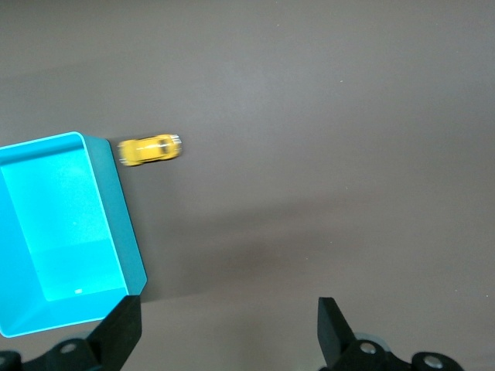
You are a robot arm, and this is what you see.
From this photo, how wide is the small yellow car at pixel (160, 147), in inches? About 1.7 inches.
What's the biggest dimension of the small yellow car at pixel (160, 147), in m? 0.115 metres, roughly.
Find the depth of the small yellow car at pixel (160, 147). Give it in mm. Roughly 548 millimetres from the viewpoint.
